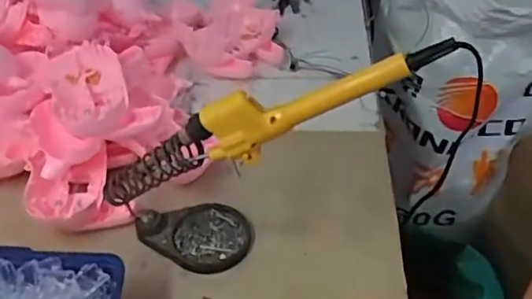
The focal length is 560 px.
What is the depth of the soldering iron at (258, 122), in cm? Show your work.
Opposite edges: (103, 193), (453, 38)
Physical span parallel to the image plane ~ 26.8 cm
Apparent span = sqrt((453 - 103)**2 + (193 - 38)**2) = 383 px
Depth = focal length * physical span / apparent span = 560 * 26.8 / 383 = 39.2 cm
